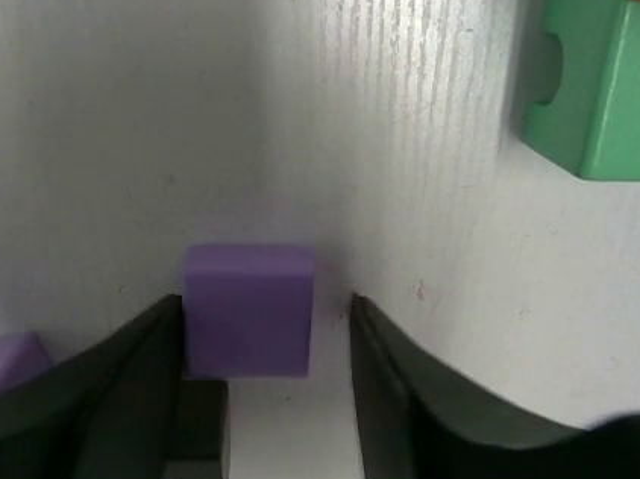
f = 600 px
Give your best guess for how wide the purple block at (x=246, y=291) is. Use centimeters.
2.8cm.
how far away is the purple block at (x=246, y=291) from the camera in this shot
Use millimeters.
131mm.
